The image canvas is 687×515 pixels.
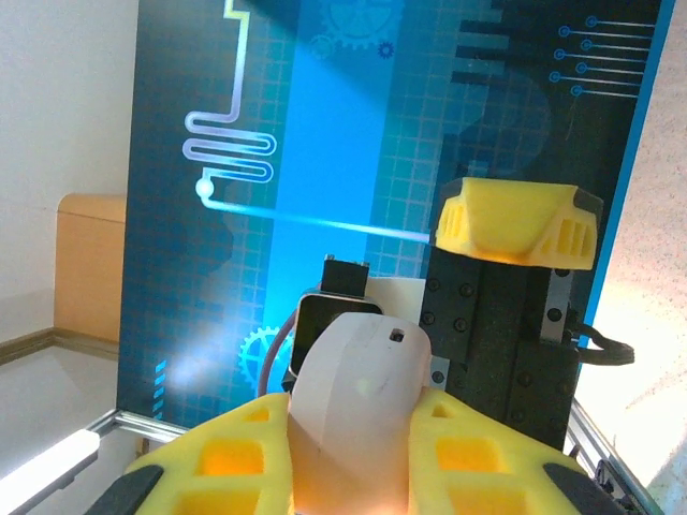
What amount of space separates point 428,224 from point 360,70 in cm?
31.4

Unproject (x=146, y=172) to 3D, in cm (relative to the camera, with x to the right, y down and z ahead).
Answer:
(-42.8, -19.3, 90.1)

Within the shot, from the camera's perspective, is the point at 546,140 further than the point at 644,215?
Yes

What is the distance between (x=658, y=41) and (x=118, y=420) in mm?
1299

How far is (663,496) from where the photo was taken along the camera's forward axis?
444mm

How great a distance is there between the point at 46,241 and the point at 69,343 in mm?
536

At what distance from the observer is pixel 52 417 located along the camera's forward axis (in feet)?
6.054

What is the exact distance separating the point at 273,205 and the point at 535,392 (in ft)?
2.389

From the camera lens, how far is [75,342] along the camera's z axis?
2.140 metres

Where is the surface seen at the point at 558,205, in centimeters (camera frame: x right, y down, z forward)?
(6.1, -1.6, 11.9)

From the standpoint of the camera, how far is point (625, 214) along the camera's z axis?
64.4cm

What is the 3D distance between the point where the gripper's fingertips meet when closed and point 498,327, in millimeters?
115

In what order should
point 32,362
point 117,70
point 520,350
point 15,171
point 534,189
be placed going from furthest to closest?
point 117,70
point 32,362
point 15,171
point 520,350
point 534,189

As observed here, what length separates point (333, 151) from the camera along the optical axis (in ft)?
2.648

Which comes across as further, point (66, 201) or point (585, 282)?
point (66, 201)

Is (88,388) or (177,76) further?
(88,388)

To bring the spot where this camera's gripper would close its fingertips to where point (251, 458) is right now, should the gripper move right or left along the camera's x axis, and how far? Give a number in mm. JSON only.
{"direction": "left", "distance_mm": 17}

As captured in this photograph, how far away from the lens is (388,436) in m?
0.074

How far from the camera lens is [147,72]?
0.868m

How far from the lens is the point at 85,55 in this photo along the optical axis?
196.1cm

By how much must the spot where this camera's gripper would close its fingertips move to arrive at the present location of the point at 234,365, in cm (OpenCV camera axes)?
(-24.5, 19.3, 83.1)

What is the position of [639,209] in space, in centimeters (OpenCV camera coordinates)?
(42.8, -7.6, 60.5)

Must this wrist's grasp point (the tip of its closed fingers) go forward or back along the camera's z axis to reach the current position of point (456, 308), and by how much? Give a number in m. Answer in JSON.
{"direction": "forward", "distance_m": 0.101}

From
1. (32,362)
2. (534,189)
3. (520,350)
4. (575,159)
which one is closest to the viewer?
(534,189)

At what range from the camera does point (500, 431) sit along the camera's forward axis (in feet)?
0.234

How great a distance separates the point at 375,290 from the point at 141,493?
6.64 inches

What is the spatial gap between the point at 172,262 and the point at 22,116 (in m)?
1.429
